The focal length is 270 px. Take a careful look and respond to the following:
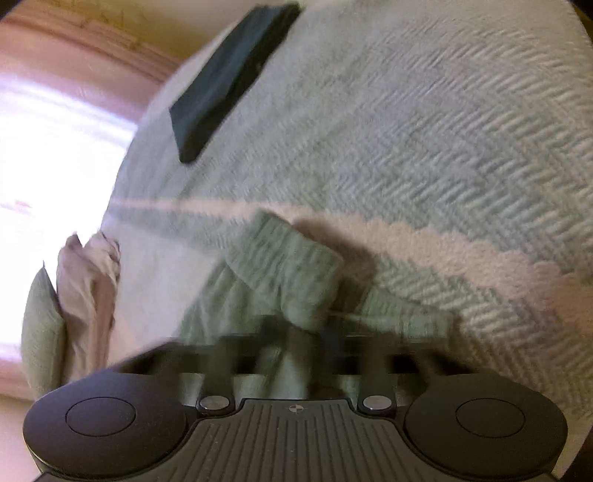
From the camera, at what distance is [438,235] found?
0.450 feet

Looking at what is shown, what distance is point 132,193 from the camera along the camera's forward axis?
71.7 cm

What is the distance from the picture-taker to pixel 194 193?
0.37 meters

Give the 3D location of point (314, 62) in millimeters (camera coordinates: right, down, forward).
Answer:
(21, -215, 248)

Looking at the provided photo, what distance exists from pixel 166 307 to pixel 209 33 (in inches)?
75.57

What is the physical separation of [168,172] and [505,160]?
53.6 cm

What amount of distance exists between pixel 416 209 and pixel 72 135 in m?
1.87

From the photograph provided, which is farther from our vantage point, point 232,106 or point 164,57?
point 164,57

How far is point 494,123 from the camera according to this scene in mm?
119

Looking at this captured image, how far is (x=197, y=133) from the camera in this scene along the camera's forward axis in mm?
408

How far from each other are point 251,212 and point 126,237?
552mm

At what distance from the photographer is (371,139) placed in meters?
0.18

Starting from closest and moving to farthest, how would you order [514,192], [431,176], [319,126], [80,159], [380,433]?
[380,433], [514,192], [431,176], [319,126], [80,159]

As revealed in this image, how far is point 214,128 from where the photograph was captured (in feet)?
1.23

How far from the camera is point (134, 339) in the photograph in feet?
1.45

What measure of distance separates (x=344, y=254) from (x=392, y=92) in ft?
0.42

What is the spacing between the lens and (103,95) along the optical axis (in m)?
1.20

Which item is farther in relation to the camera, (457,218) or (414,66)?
(414,66)

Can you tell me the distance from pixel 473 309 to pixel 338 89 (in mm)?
207

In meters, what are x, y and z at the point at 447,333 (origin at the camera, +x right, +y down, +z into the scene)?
(0.073, 0.036, 0.117)

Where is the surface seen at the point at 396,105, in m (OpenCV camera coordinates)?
(0.073, -0.111, 0.169)

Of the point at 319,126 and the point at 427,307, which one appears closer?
the point at 427,307

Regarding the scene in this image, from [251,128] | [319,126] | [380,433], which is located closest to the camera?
[380,433]
